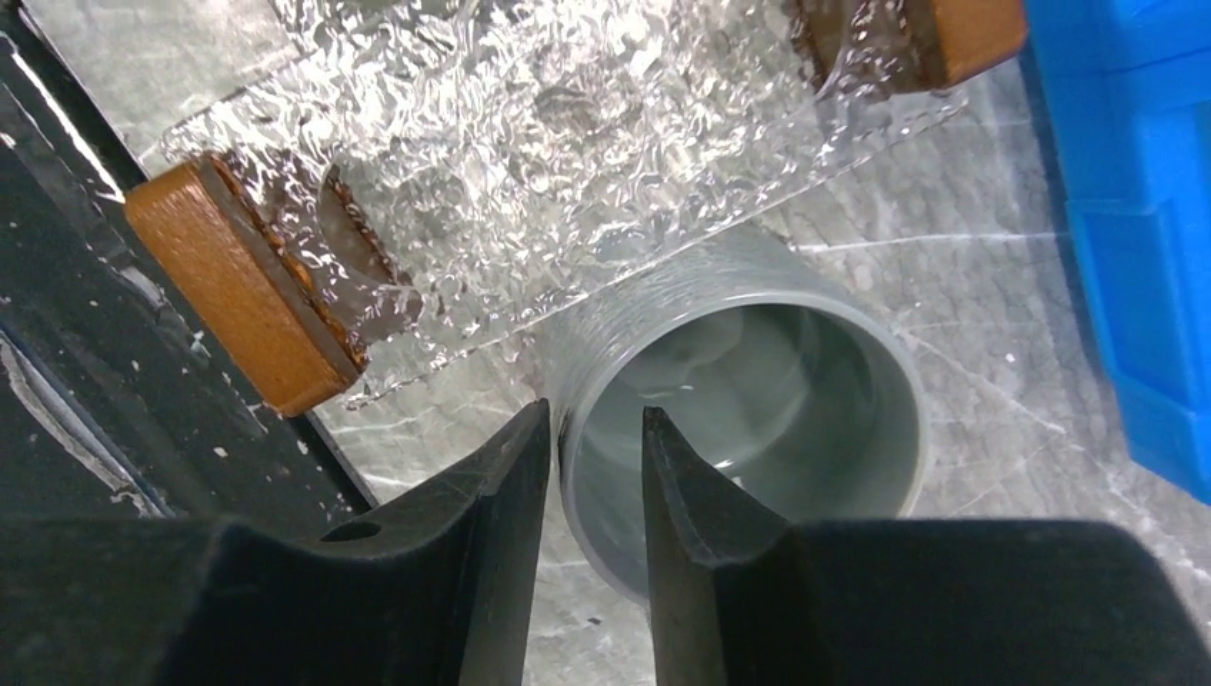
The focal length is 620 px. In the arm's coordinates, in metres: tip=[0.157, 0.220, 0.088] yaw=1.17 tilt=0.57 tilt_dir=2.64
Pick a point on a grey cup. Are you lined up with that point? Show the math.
Grey cup: at (800, 430)
Spot straight below the gripper: (592, 417)
Gap right in the picture ≈ 0.064 m
Gap up in the picture ≈ -0.022 m
Picture right, in the arm's axes = (cos(yaw), sin(yaw)) = (cos(1.17), sin(1.17)) = (0.390, 0.921)
Picture up, in the arm's axes = (-sin(yaw), cos(yaw)) = (-0.921, 0.390)
Move = gap right · picture right + gap up · picture up = 0.064 · (0.390, 0.921) + (-0.022) · (-0.921, 0.390) = (0.045, 0.050) m
Goal = tip + move = (0.157, 0.220) + (0.045, 0.050) = (0.202, 0.270) m
Length of the move = √(0.045² + 0.050²) = 0.067 m
Lined up (within 0.02 m)? 0.067 ≥ 0.02, so no
